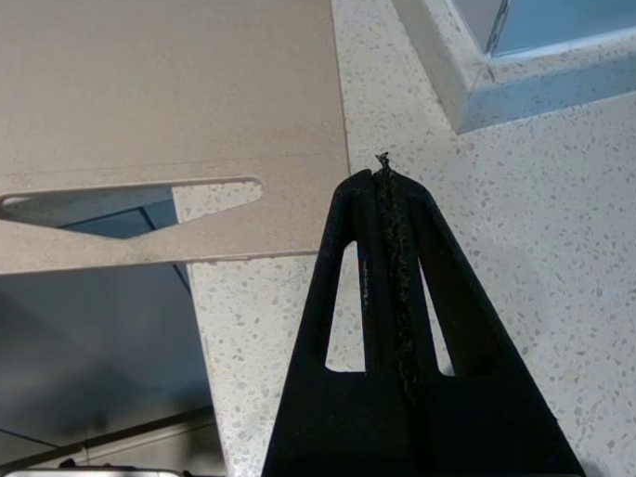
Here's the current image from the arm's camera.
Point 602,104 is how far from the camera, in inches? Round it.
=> Point 602,104 sits about 14 inches away.
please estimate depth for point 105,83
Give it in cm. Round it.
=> Point 105,83 sits about 37 centimetres away.
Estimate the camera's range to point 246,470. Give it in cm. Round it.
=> It's roughly 28 centimetres from the lens.
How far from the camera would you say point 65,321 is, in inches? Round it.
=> 21 inches, roughly.
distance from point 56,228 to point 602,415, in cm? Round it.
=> Around 31 centimetres, point to point.
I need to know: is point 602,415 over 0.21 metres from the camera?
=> yes
